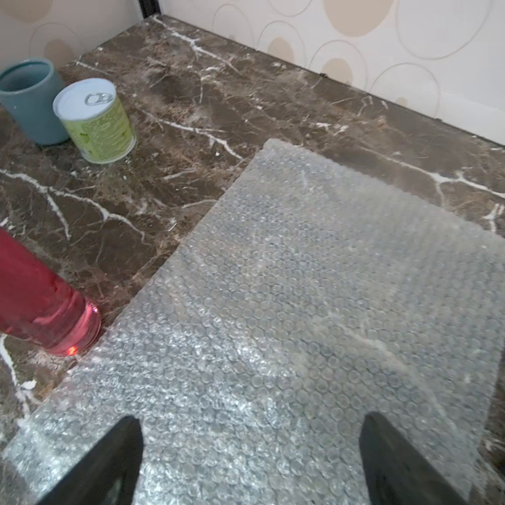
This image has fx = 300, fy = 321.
Query: If you guide a person sharing the camera's view toward the blue-grey cup by clock directions, with 12 straight ahead, is it closer to 9 o'clock or 3 o'clock?
A) 9 o'clock
B) 3 o'clock
Result: A)
Query: Which direction, right or left, would you tug the blue-grey cup to get it farther from the middle of the image?
A) left
B) right
Result: A)
